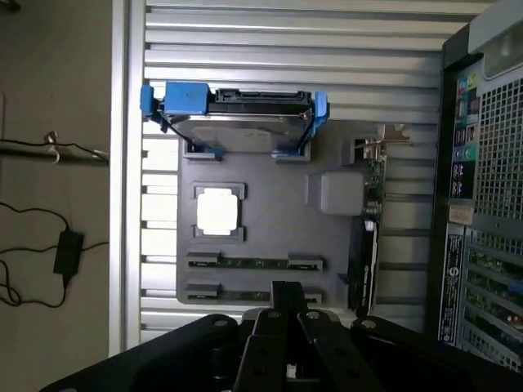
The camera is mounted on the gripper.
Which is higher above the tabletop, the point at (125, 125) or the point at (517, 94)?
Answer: point at (517, 94)
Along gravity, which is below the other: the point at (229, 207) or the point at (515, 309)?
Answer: point at (229, 207)
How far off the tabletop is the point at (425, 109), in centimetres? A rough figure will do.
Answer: 0
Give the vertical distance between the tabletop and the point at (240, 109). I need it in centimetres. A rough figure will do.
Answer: 16
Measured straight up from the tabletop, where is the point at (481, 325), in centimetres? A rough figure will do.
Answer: 6
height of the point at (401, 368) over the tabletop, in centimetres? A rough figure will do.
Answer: 27
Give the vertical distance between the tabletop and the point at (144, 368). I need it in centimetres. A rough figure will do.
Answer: 29
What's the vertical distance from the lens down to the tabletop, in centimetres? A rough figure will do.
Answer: 36
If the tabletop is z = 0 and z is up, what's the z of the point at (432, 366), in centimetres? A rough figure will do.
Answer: 28
